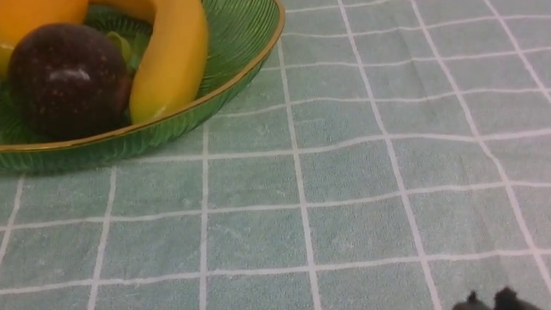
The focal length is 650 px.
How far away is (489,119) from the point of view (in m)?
0.362

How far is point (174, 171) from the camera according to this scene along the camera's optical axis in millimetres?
339

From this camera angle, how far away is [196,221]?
30.9 cm

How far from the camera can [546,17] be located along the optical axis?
0.444 meters

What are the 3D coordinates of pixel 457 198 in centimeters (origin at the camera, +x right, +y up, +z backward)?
(8.6, -2.1, -31.5)

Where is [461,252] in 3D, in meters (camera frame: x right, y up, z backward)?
(0.081, -0.043, -0.289)

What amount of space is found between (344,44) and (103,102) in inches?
7.02

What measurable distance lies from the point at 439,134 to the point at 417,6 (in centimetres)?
14.5

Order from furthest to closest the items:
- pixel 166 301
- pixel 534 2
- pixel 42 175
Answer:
pixel 534 2 > pixel 42 175 > pixel 166 301

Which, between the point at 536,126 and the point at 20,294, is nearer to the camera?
the point at 20,294

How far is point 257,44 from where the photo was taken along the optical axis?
397 mm

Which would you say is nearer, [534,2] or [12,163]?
[12,163]

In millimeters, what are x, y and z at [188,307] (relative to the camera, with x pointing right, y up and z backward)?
(-36, -64, -270)

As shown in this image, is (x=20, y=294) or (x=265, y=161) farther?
(x=265, y=161)

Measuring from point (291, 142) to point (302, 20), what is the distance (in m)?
0.139

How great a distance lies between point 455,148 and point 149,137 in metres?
0.157

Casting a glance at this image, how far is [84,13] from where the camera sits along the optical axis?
0.426 metres

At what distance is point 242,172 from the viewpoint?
33.6 centimetres

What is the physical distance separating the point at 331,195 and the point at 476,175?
0.235 feet

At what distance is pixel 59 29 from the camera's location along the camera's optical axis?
0.326 m

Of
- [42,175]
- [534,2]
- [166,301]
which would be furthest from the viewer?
[534,2]

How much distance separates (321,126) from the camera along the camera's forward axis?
1.192ft

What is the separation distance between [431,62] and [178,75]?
159mm
